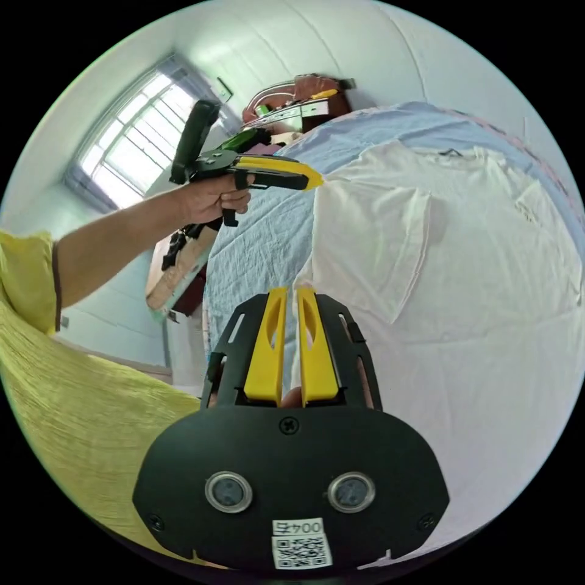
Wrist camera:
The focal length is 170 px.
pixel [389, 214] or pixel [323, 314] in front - Pixel [323, 314].
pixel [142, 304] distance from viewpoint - 190.9 centimetres.
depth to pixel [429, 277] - 16.0 centimetres.
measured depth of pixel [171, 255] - 128.9 centimetres.
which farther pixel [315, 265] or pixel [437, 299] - Pixel [315, 265].
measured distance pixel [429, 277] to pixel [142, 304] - 288.2 centimetres.
